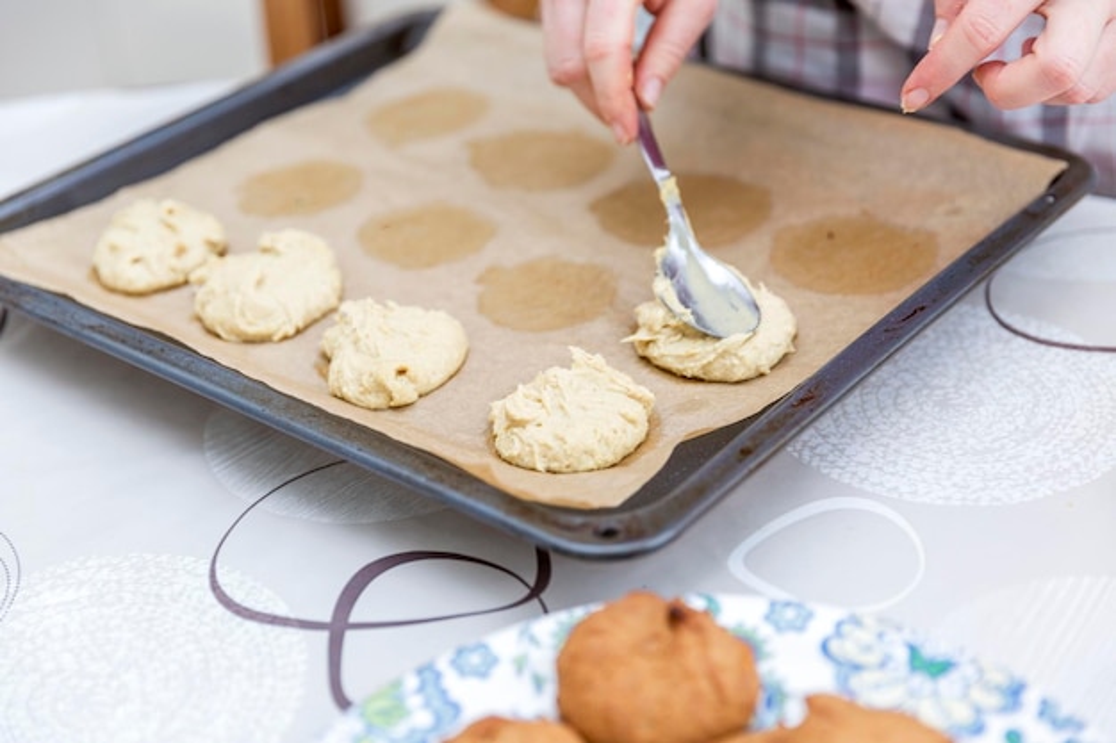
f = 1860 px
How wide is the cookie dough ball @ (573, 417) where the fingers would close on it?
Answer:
About 0.065 meters.
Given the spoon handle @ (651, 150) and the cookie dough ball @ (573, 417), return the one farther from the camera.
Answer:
The spoon handle.
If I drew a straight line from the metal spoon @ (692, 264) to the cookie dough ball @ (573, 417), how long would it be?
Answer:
About 0.115 meters.
